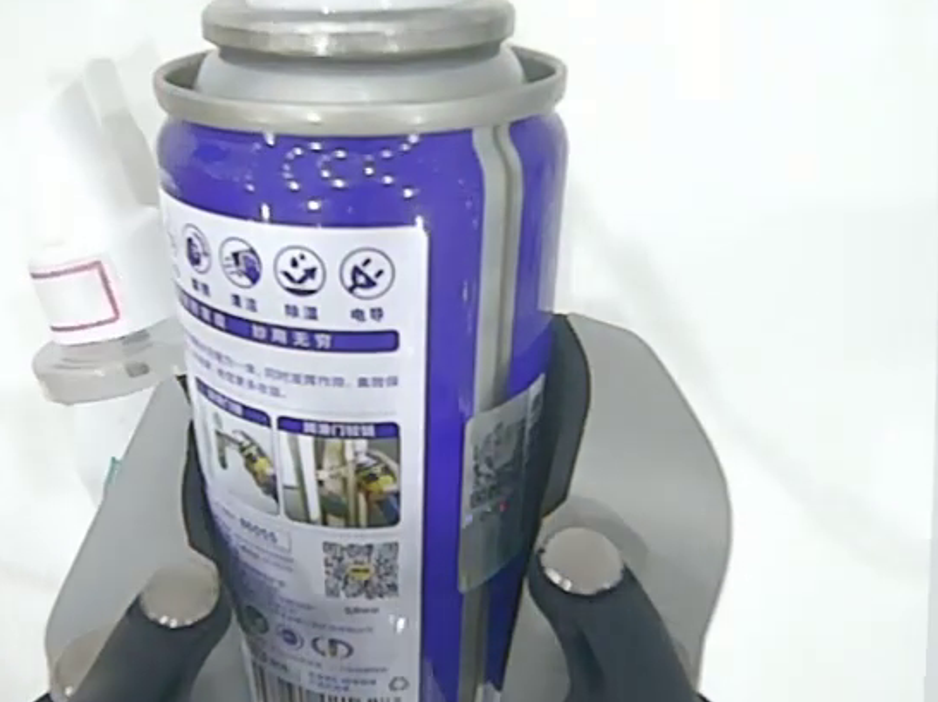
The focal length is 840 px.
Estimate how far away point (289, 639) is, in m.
0.099
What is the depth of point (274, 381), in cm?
8.3
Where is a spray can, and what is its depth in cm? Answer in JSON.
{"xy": [358, 167], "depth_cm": 7.2}
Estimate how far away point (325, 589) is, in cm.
9.3
